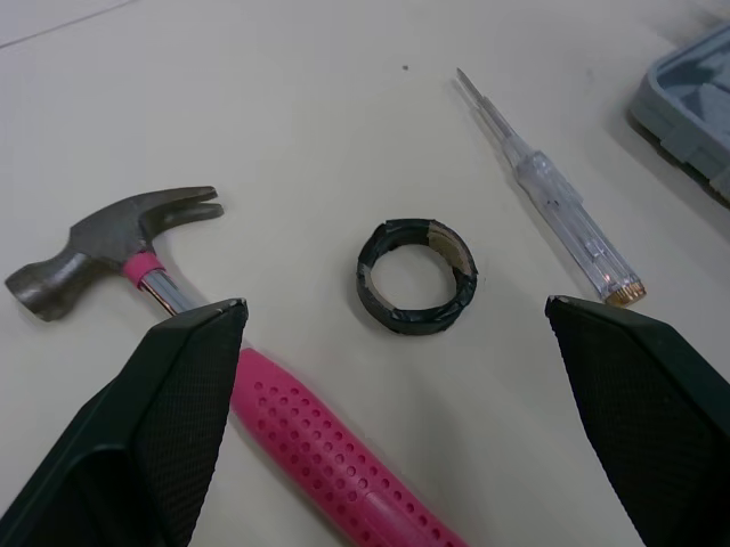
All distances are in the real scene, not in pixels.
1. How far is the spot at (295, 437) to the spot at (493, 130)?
15.4cm
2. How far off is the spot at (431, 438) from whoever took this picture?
14.0cm
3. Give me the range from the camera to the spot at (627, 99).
20.7cm
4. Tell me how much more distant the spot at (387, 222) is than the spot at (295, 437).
3.5cm
